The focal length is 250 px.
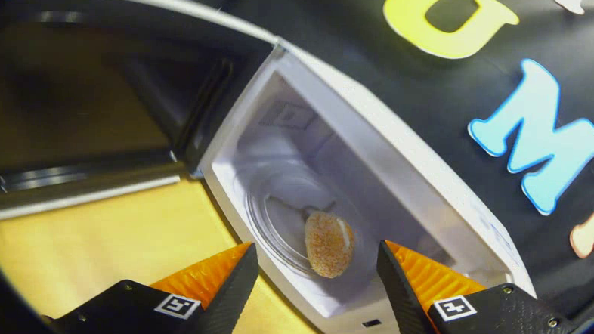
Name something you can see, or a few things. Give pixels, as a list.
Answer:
- glass plate (273, 210)

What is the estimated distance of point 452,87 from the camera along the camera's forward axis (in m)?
0.438

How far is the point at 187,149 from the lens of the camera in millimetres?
311

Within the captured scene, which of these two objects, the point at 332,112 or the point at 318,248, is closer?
the point at 332,112

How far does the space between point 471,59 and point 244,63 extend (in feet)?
1.711

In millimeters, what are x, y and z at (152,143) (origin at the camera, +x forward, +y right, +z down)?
(266, -185, -30)

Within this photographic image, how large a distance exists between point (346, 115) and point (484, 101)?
0.458 m

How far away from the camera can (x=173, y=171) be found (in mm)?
316

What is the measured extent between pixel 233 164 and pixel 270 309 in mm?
243

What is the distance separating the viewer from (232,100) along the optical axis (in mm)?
262

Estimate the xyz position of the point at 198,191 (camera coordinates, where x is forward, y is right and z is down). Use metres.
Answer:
(0.341, -0.148, 0.044)

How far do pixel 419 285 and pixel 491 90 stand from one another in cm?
54.8

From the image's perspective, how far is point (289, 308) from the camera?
0.272 metres

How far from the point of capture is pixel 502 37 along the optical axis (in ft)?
1.111

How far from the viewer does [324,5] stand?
0.532 m

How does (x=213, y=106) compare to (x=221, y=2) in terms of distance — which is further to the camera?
(x=221, y=2)

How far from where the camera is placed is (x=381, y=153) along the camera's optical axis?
16.2cm

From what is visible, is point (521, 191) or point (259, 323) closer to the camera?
point (259, 323)
